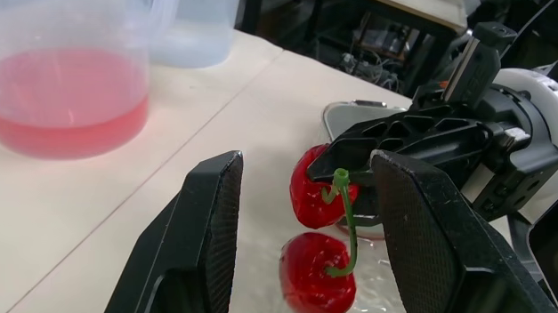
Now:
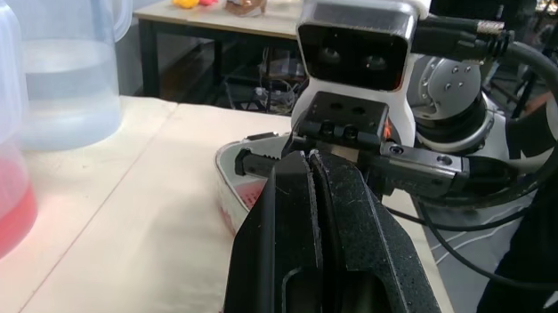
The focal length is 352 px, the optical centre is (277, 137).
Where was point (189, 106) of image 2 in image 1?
[293, 54]
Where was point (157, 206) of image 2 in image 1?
[252, 143]
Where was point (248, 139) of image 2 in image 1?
[356, 103]
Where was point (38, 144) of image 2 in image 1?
[155, 56]
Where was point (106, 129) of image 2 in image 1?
[215, 57]
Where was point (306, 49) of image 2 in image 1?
moved
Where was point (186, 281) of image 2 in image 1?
[269, 221]
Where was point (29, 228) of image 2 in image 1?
[139, 130]
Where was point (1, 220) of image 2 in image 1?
[122, 116]
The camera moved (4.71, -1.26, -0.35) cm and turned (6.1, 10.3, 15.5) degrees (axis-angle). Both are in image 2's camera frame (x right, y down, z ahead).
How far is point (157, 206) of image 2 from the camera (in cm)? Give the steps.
In image 1: (252, 143)
Lens distortion: small
Corrected for the turn = (252, 143) rotated by (-6.1, -10.3, -15.5) degrees = (195, 197)
Parallax in x = 195 - 157 = 38 px
Pixels from centre = 195 - 277 = -82 px
Depth = (focal length × move right - pixels from centre × move ahead) / parallax = (352 × 4.71 - (-82) × (-0.35)) / 38 = (1657.92 - 28.7) / 38 = 1629.22 / 38 = 42.9 cm
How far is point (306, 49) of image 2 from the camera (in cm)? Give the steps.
In image 1: it moved, so can't triangulate
Estimated depth ≈ 14.8 cm
